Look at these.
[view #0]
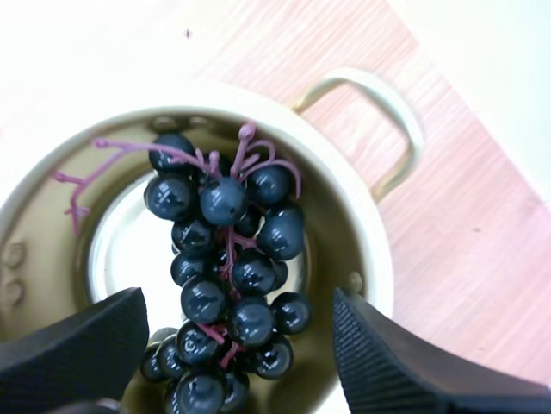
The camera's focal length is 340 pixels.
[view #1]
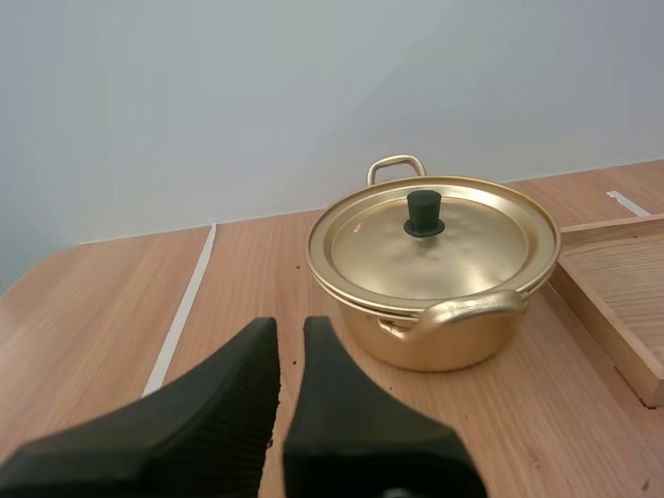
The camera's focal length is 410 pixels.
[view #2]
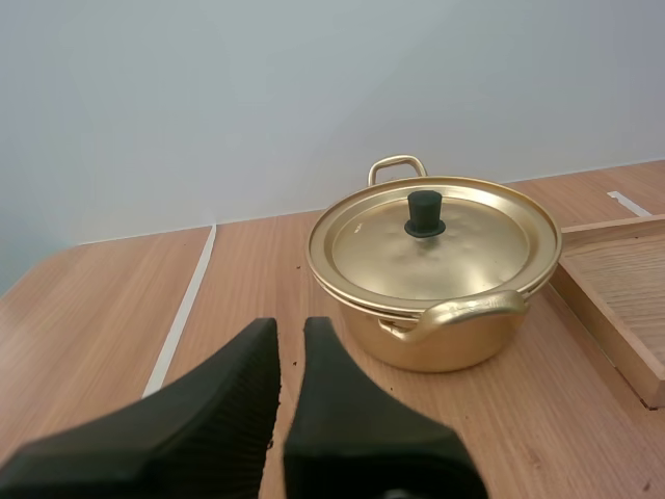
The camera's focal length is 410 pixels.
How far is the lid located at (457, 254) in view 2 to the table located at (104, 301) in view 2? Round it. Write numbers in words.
fourteen inches

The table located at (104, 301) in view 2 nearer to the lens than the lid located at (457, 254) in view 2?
no

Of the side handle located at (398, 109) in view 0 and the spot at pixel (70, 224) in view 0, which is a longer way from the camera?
the side handle located at (398, 109) in view 0

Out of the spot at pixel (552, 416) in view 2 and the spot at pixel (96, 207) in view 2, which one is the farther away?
the spot at pixel (96, 207) in view 2

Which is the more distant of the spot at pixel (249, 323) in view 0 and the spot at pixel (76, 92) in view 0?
the spot at pixel (76, 92) in view 0

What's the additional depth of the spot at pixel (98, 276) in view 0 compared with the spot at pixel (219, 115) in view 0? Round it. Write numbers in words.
two inches

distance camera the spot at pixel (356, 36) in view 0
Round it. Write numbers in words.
nine inches

